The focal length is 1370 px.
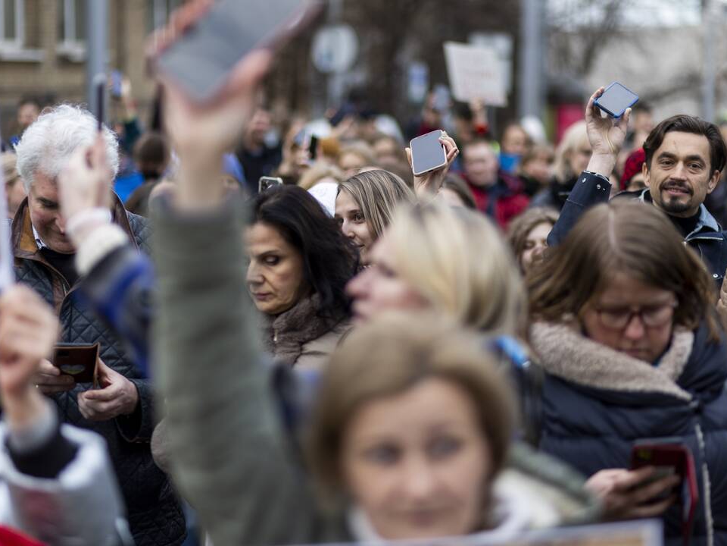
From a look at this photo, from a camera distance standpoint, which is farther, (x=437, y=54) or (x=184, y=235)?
(x=437, y=54)

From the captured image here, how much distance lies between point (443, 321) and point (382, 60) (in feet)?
108

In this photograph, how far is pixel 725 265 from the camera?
17.6 feet

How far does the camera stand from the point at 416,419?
2111mm

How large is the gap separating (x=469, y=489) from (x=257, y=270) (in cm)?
213

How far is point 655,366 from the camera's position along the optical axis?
10.7ft

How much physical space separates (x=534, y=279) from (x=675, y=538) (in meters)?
0.71

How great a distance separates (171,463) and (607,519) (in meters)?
1.39

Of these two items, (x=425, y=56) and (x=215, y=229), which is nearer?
(x=215, y=229)

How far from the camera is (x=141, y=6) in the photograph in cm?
3033

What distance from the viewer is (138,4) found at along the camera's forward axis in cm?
3013

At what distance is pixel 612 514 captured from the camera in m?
2.92

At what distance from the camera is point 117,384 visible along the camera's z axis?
165 inches

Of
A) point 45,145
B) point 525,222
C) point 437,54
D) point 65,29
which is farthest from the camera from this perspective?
point 437,54

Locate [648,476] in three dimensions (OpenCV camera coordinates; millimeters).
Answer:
(605, 432, 2912)

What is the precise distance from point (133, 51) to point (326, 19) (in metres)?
5.55

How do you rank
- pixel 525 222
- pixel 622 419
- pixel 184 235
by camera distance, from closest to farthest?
pixel 184 235 → pixel 622 419 → pixel 525 222

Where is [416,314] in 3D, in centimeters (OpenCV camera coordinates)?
(9, 7, 228)

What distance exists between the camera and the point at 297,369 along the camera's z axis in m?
3.77

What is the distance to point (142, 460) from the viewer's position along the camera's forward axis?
4499mm

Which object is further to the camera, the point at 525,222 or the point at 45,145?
the point at 525,222

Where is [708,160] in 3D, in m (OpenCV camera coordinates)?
(1.39, -0.45, 5.52)

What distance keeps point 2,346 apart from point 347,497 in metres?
0.70
